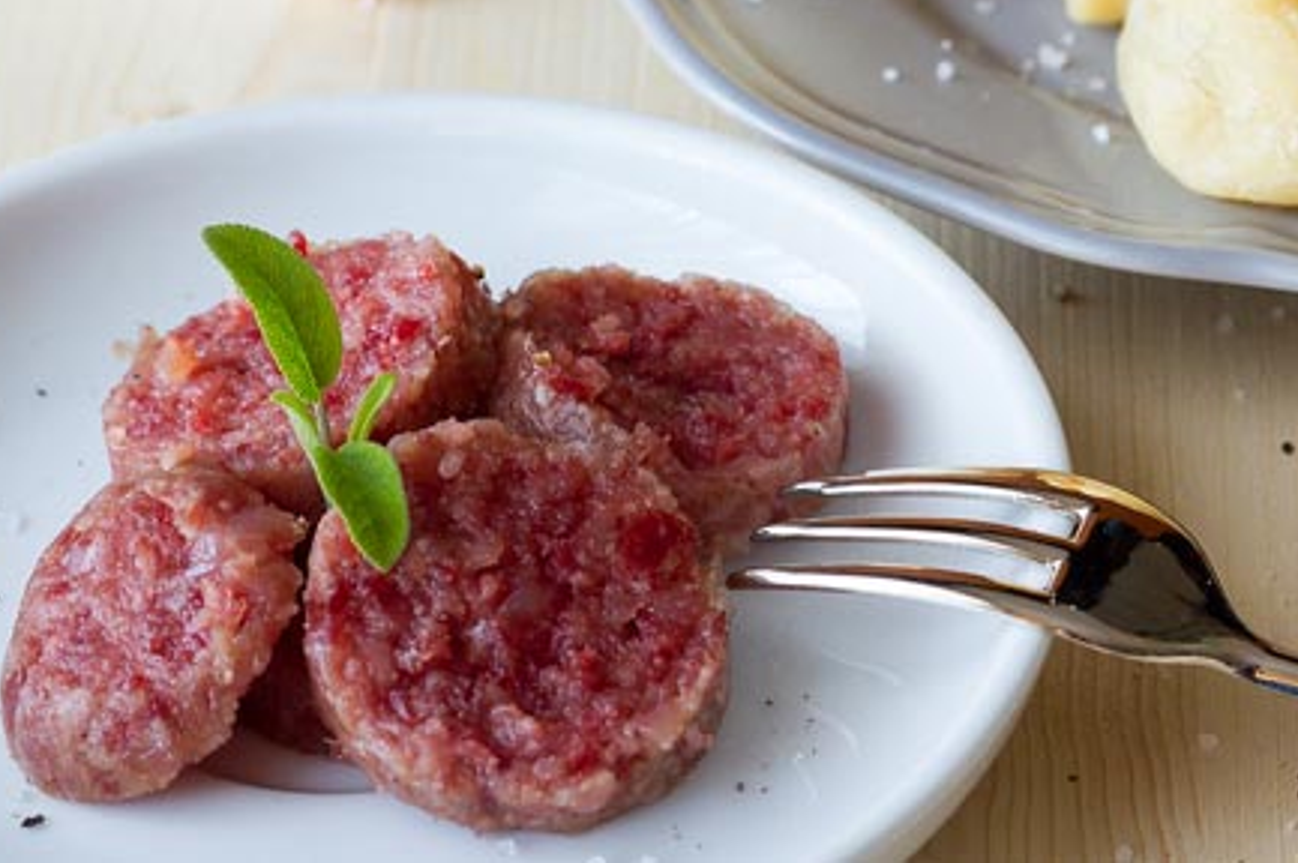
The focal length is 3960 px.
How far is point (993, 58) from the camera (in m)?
0.637
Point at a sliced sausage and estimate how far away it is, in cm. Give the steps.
Position in the image: (520, 633)
Opposite edges: (310, 591), (726, 675)
Size in pixels = √((726 − 310)² + (675 − 591)²) = 424 px
True size ≈ 5.4 cm
Distance from the camera = focal length × true size ÷ size in pixels = 3960 × 5.4 ÷ 424 = 50.4 cm
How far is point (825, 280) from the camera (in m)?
0.576
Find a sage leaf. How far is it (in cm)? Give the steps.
Position in the image: (283, 304)
Opposite edges: (232, 223), (331, 382)
Size in pixels = √((331 − 232)² + (382 − 223)²) = 187 px
True size ≈ 2.4 cm
Distance from the camera = focal length × true size ÷ size in pixels = 3960 × 2.4 ÷ 187 = 50.8 cm
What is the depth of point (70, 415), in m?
0.559
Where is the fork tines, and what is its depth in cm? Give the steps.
Position in the image: (924, 537)
Opposite edges: (753, 543), (1083, 531)
Size in pixels = √((1083 − 753)² + (543 − 531)²) = 330 px
True size ≈ 4.4 cm
Distance from the camera = focal length × true size ÷ size in pixels = 3960 × 4.4 ÷ 330 = 52.8 cm
